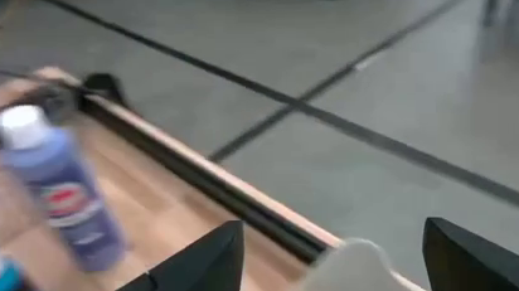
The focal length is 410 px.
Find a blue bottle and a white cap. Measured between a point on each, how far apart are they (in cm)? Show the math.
Blue bottle: at (42, 156), depth: about 30.4 cm
White cap: at (22, 125), depth: about 29.4 cm
Difference across the image: about 2.4 cm
Depth difference = 30.4 - 29.4 = 1.0 cm
Distance = sqrt(difference across the image^2 + depth difference^2) = sqrt(2.4^2 + 1.0^2) = 2.6 cm
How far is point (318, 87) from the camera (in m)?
2.22
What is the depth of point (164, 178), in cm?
48.1
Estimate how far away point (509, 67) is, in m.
2.24
